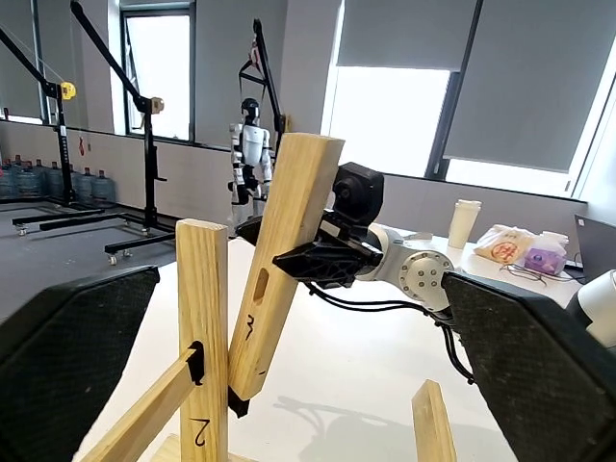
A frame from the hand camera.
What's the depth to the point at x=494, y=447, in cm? Approx. 33.4 cm.
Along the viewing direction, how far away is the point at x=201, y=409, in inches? Approx. 8.5 in.
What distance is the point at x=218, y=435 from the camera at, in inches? Approx. 8.8 in.
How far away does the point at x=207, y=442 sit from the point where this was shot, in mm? Approx. 220 mm.
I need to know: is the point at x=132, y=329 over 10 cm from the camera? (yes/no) No.
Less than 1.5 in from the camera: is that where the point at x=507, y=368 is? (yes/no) No.
